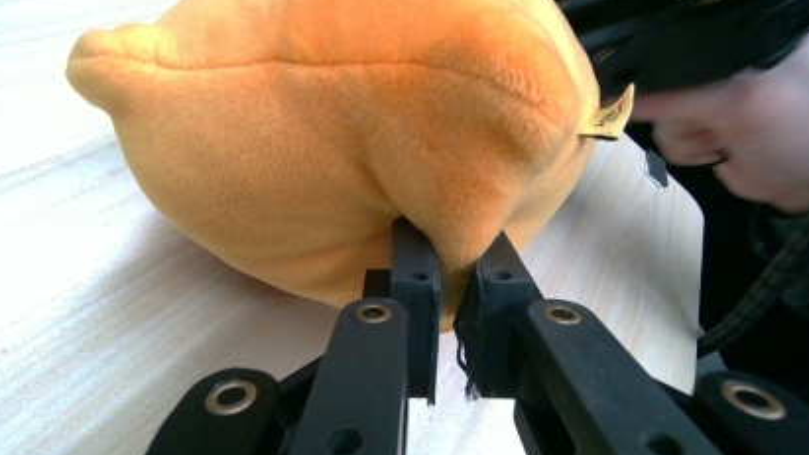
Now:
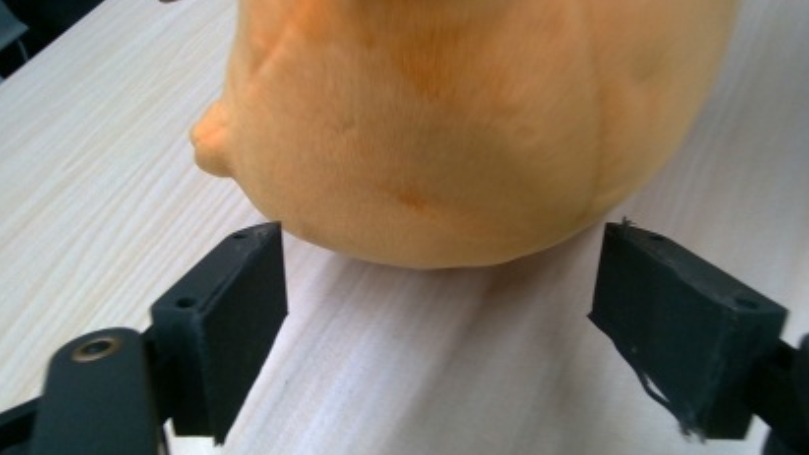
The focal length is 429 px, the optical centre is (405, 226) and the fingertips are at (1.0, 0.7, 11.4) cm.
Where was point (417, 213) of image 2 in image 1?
[319, 229]
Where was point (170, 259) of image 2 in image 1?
out of view
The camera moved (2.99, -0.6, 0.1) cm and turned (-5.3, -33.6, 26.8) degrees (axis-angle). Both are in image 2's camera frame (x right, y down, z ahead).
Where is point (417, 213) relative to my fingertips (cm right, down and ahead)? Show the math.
In image 1: (319, 229)
Lens distortion: small
Corrected for the turn = (319, 229) rotated by (5.3, 33.6, -26.8) degrees = (573, 167)
Disparity in x = 573 − 417 = 156 px
Pixels from centre = 573 − 405 = 168 px
Depth = (focal length × move right − pixels from centre × move ahead) / disparity = (429 × 2.99 − 168 × 0.1) / 156 = (1282.71 − 16.8) / 156 = 1265.91 / 156 = 8.1 cm
Right of the camera = (x − centre x) × depth / focal length = (417 − 405) × 8.1 / 429 = 0.2 cm
Down from the camera = (y − centre y) × depth / focal length = (213 − 226) × 8.1 / 429 = -0.2 cm
Offset = (right, down, depth) − fingertips = (0.2, -0.2, 8.1) − (1.0, 0.7, 11.4) = (-0.8, -0.9, -3.3) cm
Between the fingers? no
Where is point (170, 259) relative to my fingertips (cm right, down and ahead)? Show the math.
In image 1: out of view, so can't triangulate
Depth by eye ≈ 18.9 cm
Right of the camera ≈ -10.5 cm
Down from the camera ≈ 1.4 cm
Offset = (right, down, depth) − fingertips = (-10.5, 1.4, 18.9) − (1.0, 0.7, 11.4) = (-11.5, 0.7, 7.5) cm
Between the fingers? no
